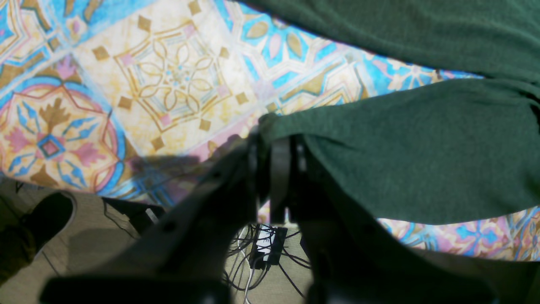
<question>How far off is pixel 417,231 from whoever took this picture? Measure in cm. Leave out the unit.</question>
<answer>20.2</answer>
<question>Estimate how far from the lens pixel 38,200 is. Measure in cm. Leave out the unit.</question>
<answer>80.2</answer>
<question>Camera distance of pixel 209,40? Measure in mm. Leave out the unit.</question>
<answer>159</answer>
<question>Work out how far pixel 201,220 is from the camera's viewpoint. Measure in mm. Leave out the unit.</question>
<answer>66</answer>
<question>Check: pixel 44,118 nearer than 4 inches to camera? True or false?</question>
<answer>False.</answer>
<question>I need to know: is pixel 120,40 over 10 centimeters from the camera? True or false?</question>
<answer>True.</answer>
